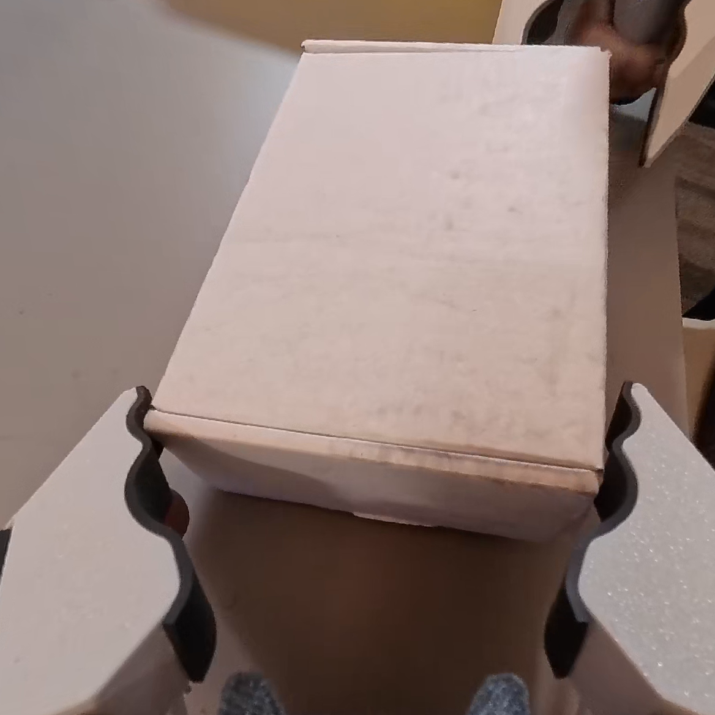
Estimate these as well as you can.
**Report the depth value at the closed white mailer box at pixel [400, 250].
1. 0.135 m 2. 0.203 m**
1

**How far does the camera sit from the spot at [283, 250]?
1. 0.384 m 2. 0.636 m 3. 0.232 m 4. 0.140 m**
4

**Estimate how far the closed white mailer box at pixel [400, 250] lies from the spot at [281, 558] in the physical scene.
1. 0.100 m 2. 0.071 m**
1

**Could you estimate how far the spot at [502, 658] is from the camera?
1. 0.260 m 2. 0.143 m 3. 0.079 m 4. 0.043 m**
2

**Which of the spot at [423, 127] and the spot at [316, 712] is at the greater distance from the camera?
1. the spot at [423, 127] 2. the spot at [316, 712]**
1

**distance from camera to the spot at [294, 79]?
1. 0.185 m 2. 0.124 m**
1

